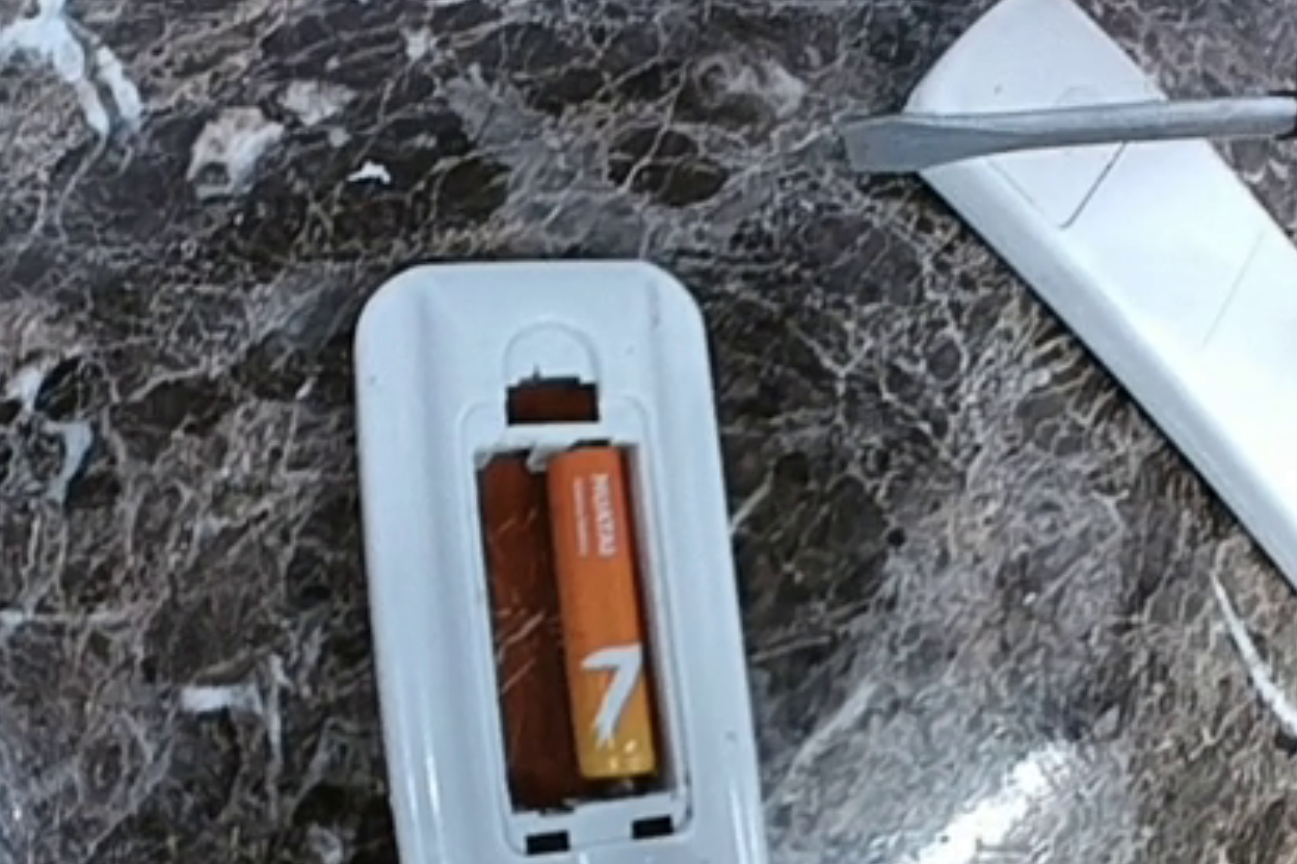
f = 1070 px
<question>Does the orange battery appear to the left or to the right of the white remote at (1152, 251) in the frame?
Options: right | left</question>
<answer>left</answer>
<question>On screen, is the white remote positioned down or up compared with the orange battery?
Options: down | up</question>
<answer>up</answer>
